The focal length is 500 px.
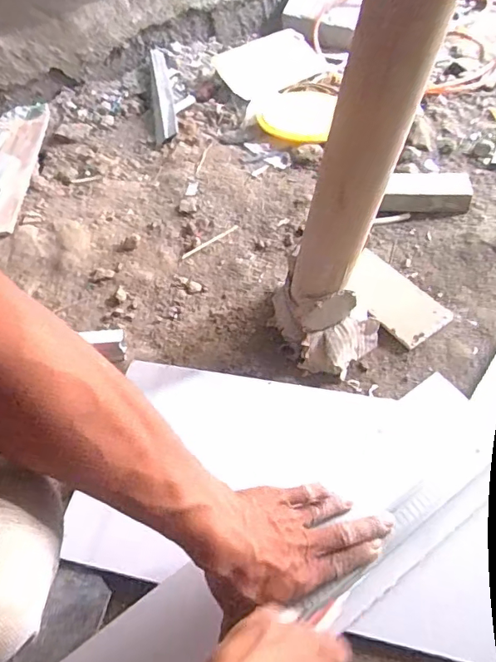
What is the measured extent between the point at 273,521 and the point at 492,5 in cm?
160.3

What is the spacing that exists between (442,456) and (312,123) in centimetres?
77.3

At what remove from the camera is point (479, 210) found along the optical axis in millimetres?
775

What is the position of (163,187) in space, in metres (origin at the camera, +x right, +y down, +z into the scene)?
(-0.151, -0.257, 0.874)

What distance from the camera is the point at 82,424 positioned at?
0.24 meters

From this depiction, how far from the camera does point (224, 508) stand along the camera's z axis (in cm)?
34.2

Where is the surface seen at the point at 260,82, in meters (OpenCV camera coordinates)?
(0.031, -0.622, 1.198)

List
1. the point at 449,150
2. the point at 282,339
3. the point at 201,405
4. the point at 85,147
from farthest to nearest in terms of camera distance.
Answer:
the point at 85,147 → the point at 449,150 → the point at 282,339 → the point at 201,405

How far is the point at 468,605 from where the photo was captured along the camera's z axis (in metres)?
0.44

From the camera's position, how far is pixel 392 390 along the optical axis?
59.3 centimetres

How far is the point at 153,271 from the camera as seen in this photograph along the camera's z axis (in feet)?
2.44

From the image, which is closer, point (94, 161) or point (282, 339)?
point (282, 339)

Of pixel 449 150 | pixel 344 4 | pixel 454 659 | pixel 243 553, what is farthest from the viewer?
pixel 344 4

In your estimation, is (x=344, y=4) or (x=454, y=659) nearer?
(x=454, y=659)

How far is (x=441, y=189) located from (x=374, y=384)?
0.36 m

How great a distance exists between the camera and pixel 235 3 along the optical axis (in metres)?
1.18

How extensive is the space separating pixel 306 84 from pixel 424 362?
74.6 cm

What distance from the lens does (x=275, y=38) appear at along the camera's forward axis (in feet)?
3.69

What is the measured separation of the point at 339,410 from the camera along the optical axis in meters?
0.55

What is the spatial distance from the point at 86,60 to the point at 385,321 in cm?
89.9

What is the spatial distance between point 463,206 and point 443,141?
0.21 m

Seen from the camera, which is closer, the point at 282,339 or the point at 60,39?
the point at 282,339

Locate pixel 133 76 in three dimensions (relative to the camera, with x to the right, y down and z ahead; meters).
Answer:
(-0.267, -0.592, 1.118)
